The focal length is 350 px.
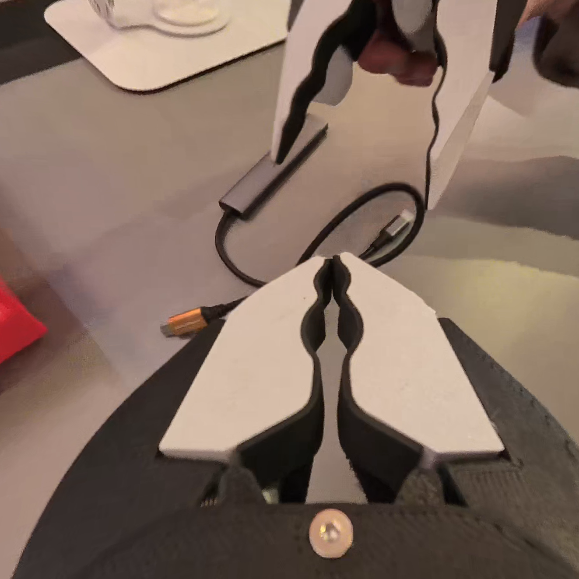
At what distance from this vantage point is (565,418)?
0.619 ft

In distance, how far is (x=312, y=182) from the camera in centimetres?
27.5

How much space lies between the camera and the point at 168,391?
0.08 m

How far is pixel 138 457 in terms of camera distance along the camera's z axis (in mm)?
66

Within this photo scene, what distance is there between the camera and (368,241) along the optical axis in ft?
0.82

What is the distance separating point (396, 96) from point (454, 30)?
0.20m

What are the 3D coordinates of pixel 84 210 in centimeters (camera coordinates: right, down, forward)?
(-13.6, -5.4, 25.9)

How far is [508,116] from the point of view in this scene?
1.051ft

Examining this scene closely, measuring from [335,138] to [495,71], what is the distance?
0.544 ft

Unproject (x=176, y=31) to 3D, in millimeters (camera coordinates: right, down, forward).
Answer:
(-104, -245, 351)

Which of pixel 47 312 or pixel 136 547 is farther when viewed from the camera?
pixel 47 312

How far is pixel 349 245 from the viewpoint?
0.809ft

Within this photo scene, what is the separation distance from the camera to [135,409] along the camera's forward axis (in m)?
0.07

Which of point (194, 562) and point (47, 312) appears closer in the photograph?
point (194, 562)

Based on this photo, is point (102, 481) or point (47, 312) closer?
point (102, 481)

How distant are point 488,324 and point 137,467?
22.0 cm

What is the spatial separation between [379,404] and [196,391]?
3.8 centimetres
